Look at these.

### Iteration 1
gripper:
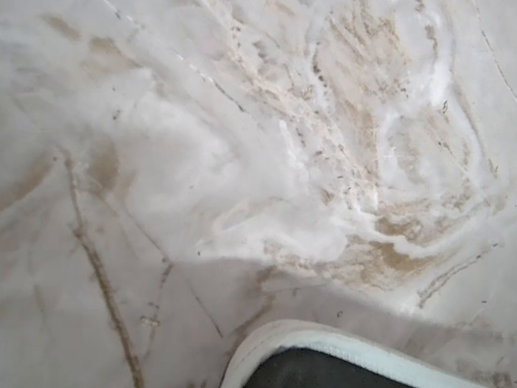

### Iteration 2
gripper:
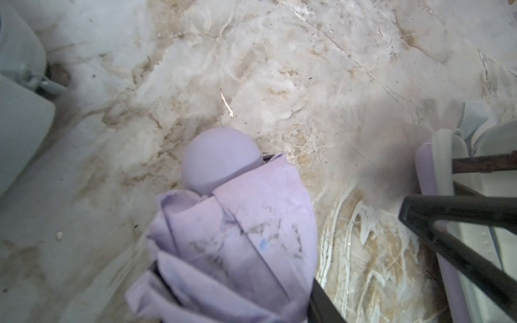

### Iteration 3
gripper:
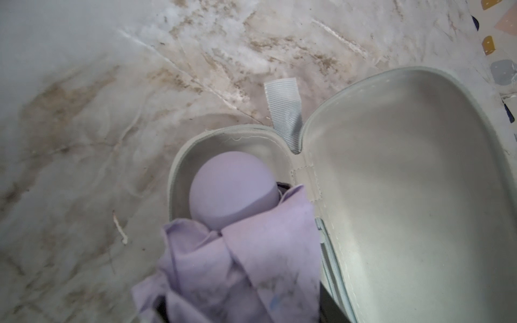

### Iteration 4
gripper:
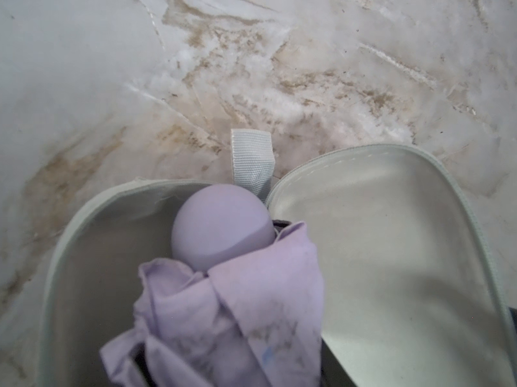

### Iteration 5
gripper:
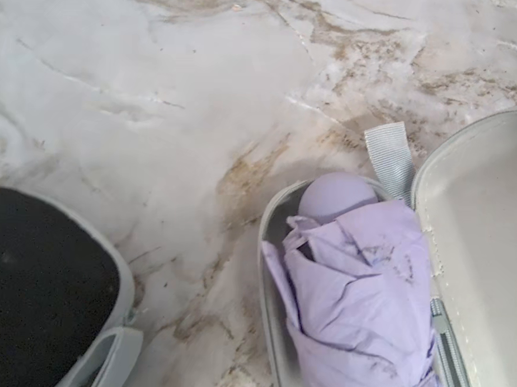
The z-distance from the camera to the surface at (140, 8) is 27.0 centimetres.
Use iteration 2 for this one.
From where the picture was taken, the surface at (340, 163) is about 14.3 centimetres away.
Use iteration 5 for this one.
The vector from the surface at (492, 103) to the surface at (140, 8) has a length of 23.5 centimetres.
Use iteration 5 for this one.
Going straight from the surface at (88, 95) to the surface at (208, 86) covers 6.7 centimetres.
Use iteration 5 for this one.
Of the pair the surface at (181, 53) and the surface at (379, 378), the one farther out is the surface at (181, 53).
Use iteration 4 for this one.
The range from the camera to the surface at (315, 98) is 14.8 centimetres.
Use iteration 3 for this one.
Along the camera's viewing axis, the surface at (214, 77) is 13.3 centimetres out.
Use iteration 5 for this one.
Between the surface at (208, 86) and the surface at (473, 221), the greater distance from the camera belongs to the surface at (208, 86).
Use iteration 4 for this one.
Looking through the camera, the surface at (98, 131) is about 10.9 centimetres away.
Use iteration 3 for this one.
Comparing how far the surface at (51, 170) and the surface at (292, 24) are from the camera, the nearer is the surface at (51, 170).
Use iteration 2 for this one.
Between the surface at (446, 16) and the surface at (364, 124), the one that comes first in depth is the surface at (364, 124).
